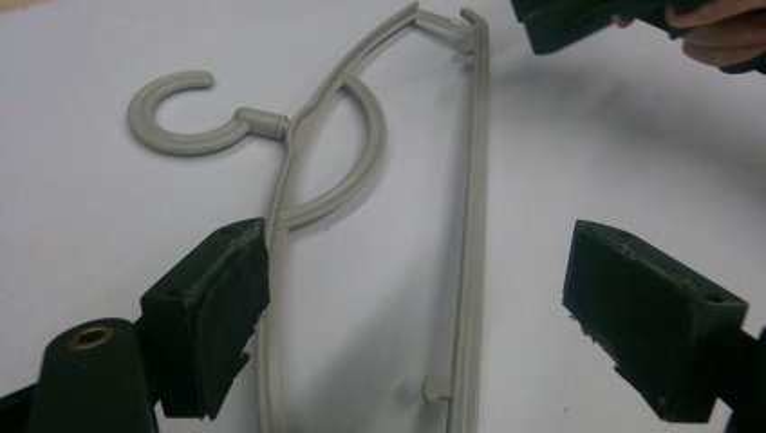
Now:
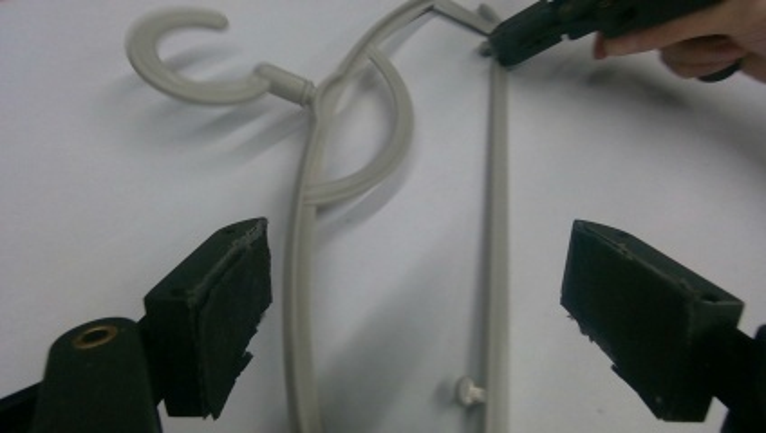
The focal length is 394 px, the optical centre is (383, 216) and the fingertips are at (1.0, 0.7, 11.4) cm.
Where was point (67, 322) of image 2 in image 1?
[53, 328]
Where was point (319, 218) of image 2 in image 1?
[291, 236]
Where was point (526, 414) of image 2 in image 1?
[493, 411]
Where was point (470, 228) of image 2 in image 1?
[444, 236]
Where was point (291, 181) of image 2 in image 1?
[264, 204]
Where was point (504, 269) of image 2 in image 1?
[478, 275]
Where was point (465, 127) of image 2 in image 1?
[441, 138]
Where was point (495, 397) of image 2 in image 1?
[463, 395]
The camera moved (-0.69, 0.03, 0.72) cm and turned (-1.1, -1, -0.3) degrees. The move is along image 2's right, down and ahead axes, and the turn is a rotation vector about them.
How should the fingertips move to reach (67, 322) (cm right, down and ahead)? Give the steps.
Same point in image 1: (53, 328)
Lens distortion: small
Without the rotation = (53, 328) rotated by (1.1, 1, 0.3) degrees = (66, 317)
Shift in y = 317 - 322 = -5 px, too small to triangulate
Depth ≈ 13.9 cm
Right of the camera ≈ -11.3 cm
Down from the camera ≈ 3.8 cm
Offset = (right, down, depth) - fingertips = (-11.3, 3.8, 13.9) - (1.0, 0.7, 11.4) = (-12.3, 3.1, 2.5) cm
Between the fingers? no
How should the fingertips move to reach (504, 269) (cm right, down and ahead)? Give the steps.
Same point in image 1: (478, 275)
Lens distortion: small
Without the rotation = (478, 275) rotated by (1.1, 1, 0.3) degrees = (485, 268)
Shift in x = 485 - 504 = -19 px
Pixels from centre = 485 - 383 = 102 px
Depth = (focal length · move right - pixels from centre · move ahead) / shift = (394 · (-0.69) - 102 · 0.72) / (-19) = (-271.86 - 73.44) / (-19) = -345.3 / (-19) = 18.2 cm
Right of the camera = (x - centre x) · depth / focal length = (504 - 383) · 18.2 / 394 = 5.6 cm
Down from the camera = (y - centre y) · depth / focal length = (269 - 216) · 18.2 / 394 = 2.4 cm
Offset = (right, down, depth) - fingertips = (5.6, 2.4, 18.2) - (1.0, 0.7, 11.4) = (4.6, 1.7, 6.8) cm
Between the fingers? no
